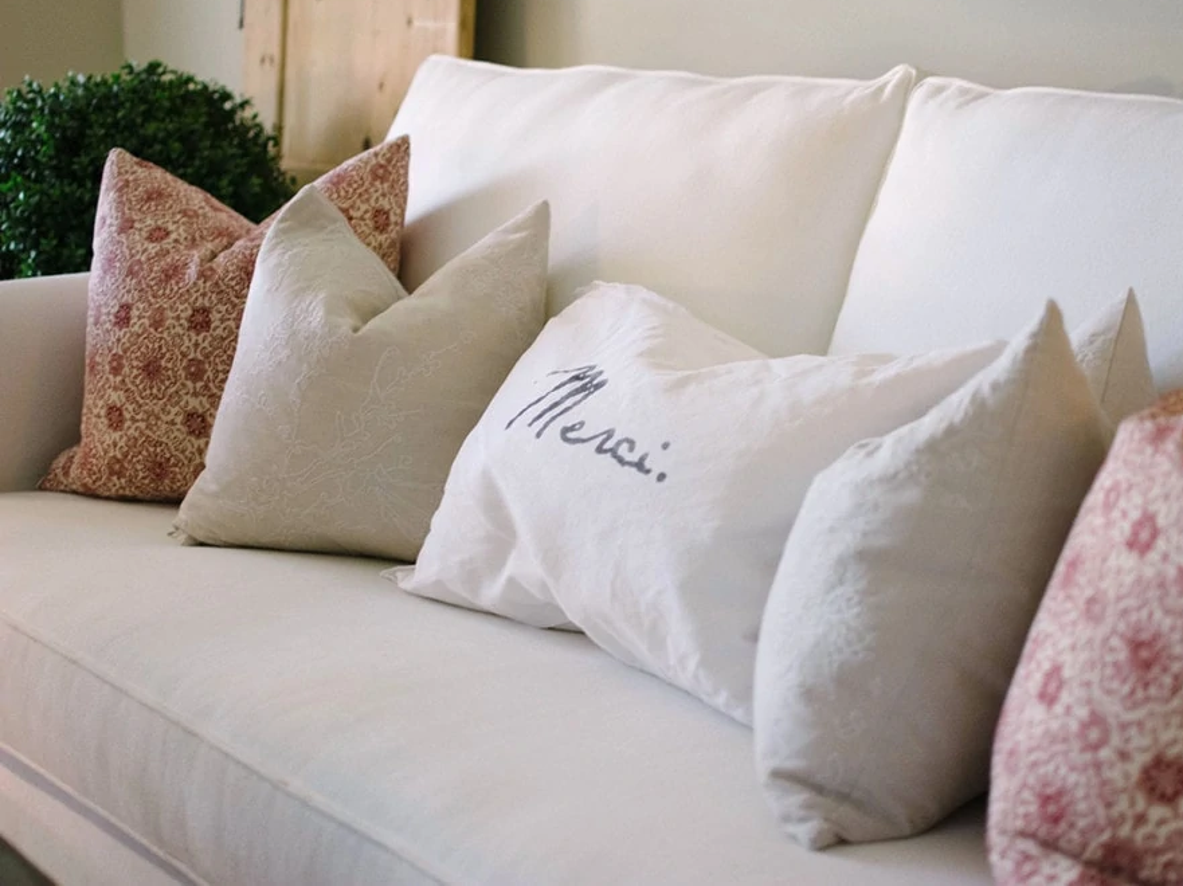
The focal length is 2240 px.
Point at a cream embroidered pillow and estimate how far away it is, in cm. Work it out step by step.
Location: (357, 385)
Edges: (226, 543), (541, 204)
Apparent size = sqrt((541 - 226)^2 + (543 - 204)^2) = 463 px
Real size ≈ 54.5 cm
Depth = focal length * real size / apparent size = 2240 * 54.5 / 463 = 263.7 cm
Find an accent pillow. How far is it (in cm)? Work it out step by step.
Location: (654, 482)
Edges: (407, 589), (997, 347)
Apparent size = sqrt((997 - 407)^2 + (589 - 347)^2) = 638 px
Real size ≈ 64.2 cm
Depth = focal length * real size / apparent size = 2240 * 64.2 / 638 = 225.4 cm
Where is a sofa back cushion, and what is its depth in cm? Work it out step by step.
Location: (662, 184)
Edges: (392, 129), (870, 206)
Apparent size = sqrt((870 - 392)^2 + (206 - 129)^2) = 484 px
Real size ≈ 59.7 cm
Depth = focal length * real size / apparent size = 2240 * 59.7 / 484 = 276.3 cm
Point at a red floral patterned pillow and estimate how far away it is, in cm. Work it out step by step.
Location: (183, 317)
Edges: (54, 490), (400, 138)
Apparent size = sqrt((400 - 54)^2 + (490 - 138)^2) = 494 px
Real size ≈ 62.8 cm
Depth = focal length * real size / apparent size = 2240 * 62.8 / 494 = 284.8 cm
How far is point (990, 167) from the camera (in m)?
2.463
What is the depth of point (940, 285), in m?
2.440
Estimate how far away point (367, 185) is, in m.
2.953
